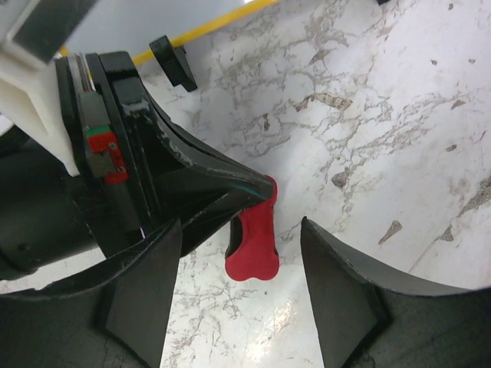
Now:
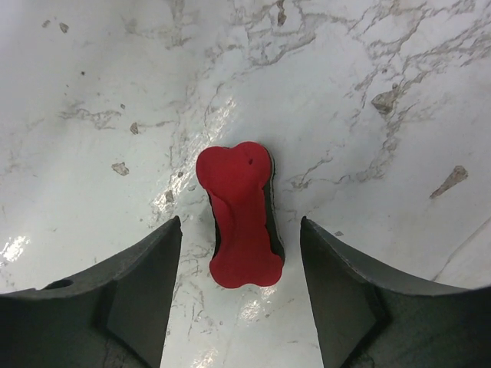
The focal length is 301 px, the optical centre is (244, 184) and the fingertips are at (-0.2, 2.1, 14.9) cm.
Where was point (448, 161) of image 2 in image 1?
[387, 218]
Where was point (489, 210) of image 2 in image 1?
[419, 251]
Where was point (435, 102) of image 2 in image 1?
[374, 178]
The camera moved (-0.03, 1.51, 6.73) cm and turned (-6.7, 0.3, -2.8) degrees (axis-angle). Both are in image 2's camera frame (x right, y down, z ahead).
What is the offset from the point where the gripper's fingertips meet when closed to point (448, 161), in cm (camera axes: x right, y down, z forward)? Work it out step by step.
Same point in image 1: (387, 218)
Lens distortion: small
Corrected for the turn = (387, 218) rotated by (6.7, -0.3, 2.8) degrees = (383, 189)
Disparity in x = 383 - 448 = -65 px
Pixels from centre = 383 - 244 = 139 px
Depth = (focal length × move right - pixels from centre × move ahead) / disparity = (301 × (-0.03) - 139 × 6.73) / (-65) = (-9.03 - 935.47) / (-65) = -944.5 / (-65) = 14.5 cm
Right of the camera ≈ 10.0 cm
Down from the camera ≈ -1.1 cm
From the fingertips = (right, down, depth) - fingertips = (10.0, -1.1, 14.5) - (-0.2, 2.1, 14.9) = (10.2, -3.2, -0.4) cm
Is that point where the fingertips would close? no
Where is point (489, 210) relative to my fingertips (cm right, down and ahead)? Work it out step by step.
Same point in image 1: (419, 251)
Lens distortion: small
Corrected for the turn = (419, 251) rotated by (6.7, -0.3, 2.8) degrees = (411, 223)
Disparity in x = 411 - 489 = -78 px
Pixels from centre = 411 - 244 = 167 px
Depth = (focal length × move right - pixels from centre × move ahead) / disparity = (301 × (-0.03) - 167 × 6.73) / (-78) = (-9.03 - 1123.91) / (-78) = -1132.94 / (-78) = 14.5 cm
Right of the camera ≈ 12.0 cm
Down from the camera ≈ 1.3 cm
From the fingertips = (right, down, depth) - fingertips = (12.0, 1.3, 14.5) - (-0.2, 2.1, 14.9) = (12.2, -0.8, -0.4) cm
Is that point where the fingertips would close? no
